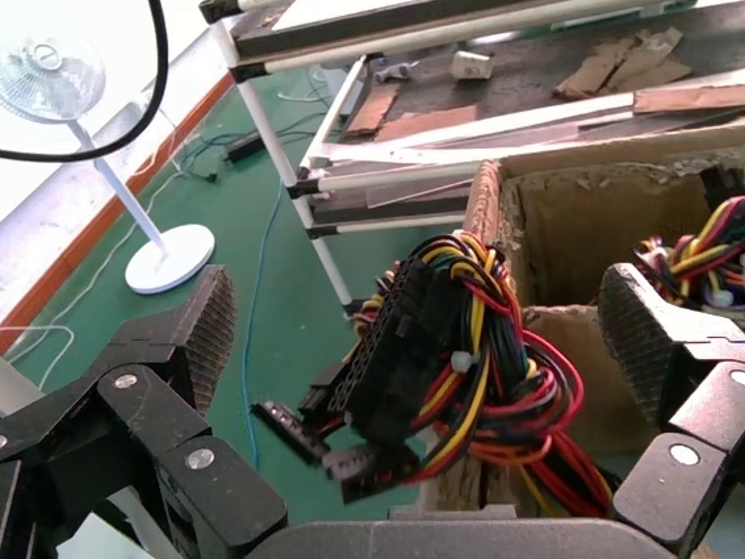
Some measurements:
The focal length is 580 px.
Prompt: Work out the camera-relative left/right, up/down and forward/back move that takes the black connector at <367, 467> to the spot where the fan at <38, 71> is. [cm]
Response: 93.3 left / 54.4 up / 141.7 forward

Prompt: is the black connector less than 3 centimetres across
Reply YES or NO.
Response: YES

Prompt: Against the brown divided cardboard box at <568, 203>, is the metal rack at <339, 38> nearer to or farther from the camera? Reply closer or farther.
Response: farther

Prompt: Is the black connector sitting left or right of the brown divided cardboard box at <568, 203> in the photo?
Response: left

